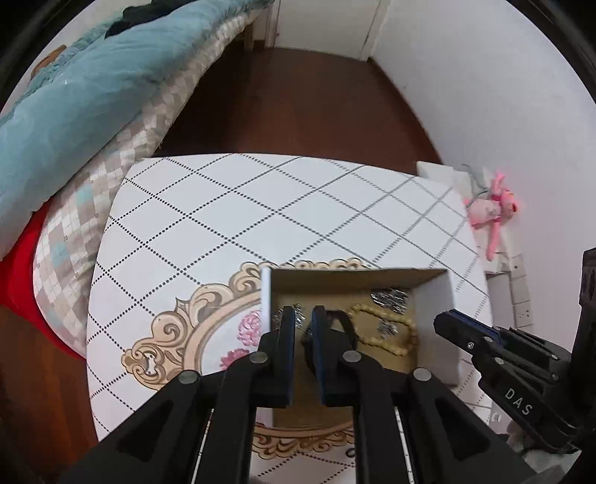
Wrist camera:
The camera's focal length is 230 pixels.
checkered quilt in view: Yep.
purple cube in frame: Nope.
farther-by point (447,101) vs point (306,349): 586 mm.
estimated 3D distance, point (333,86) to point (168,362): 1580 mm.
